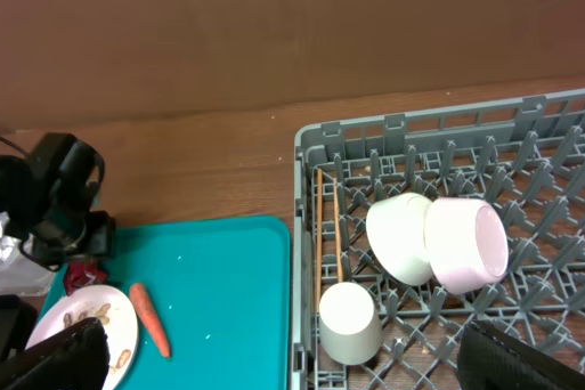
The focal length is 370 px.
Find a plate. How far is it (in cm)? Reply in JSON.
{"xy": [81, 306], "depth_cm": 59.3}
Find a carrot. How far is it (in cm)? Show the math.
Pixel: (139, 294)
Opposite edges: (133, 284), (167, 358)
Apparent span = √((167 − 133)² + (358 − 284)²) = 81 px
Actual span ≈ 12.5 cm
Distance from the camera = focal length × actual span / apparent span = 370 × 12.5 / 81 = 57.1 cm
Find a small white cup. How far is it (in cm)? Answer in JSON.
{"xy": [349, 323], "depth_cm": 37.4}
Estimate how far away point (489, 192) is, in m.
0.516
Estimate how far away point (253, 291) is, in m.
0.552
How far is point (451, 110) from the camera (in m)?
0.528
